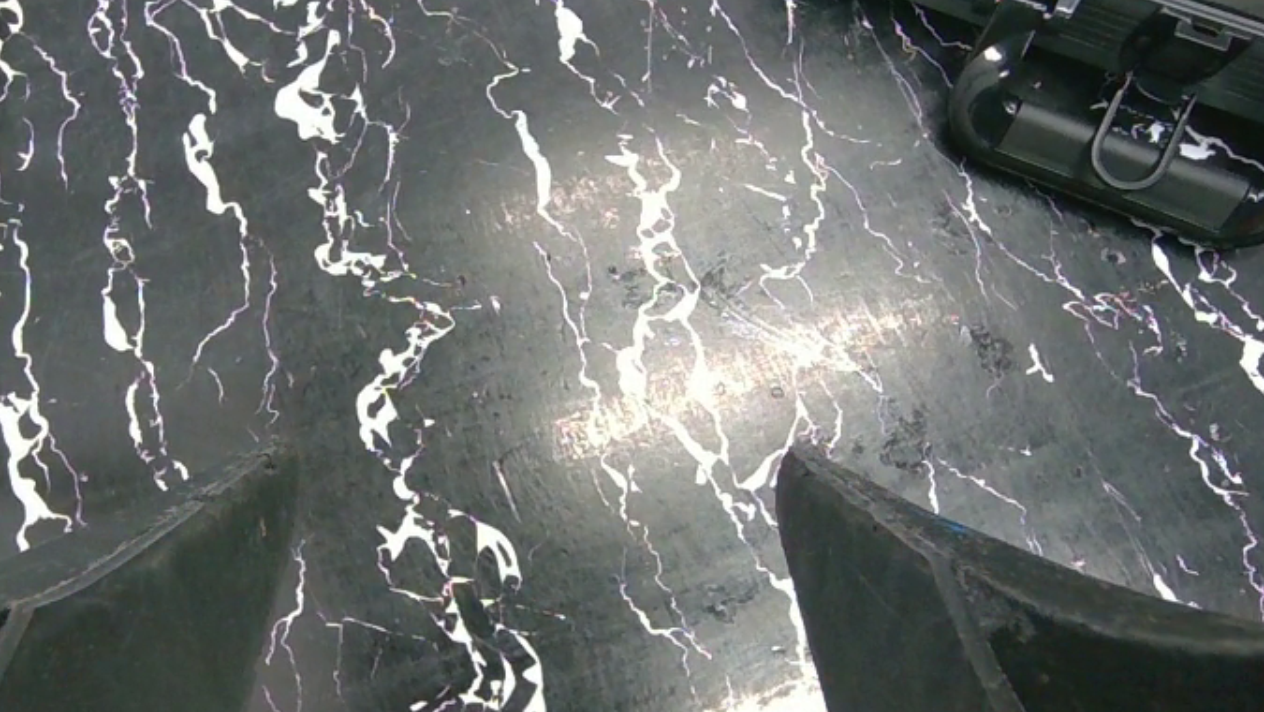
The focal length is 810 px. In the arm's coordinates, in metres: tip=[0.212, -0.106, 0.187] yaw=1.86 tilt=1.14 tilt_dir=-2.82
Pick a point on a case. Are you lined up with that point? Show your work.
Case: at (1219, 57)
Going straight down, the gripper lands at: (572, 526)
Offset right in the picture ≈ 0.240 m
Offset up in the picture ≈ 0.161 m
Picture right, in the arm's axes = (cos(yaw), sin(yaw)) = (cos(1.86), sin(1.86)) = (-0.285, 0.958)
Picture up, in the arm's axes = (-sin(yaw), cos(yaw)) = (-0.958, -0.285)
Move = offset right × picture right + offset up × picture up = 0.240 × (-0.285, 0.958) + 0.161 × (-0.958, -0.285) = (-0.223, 0.184) m
New position = tip + move = (0.212, -0.106) + (-0.223, 0.184) = (-0.011, 0.078) m
Distance to move = √((-0.223)² + 0.184²) = 0.289 m
Lined up (within 0.02 m)? 0.289 ≥ 0.02, so no
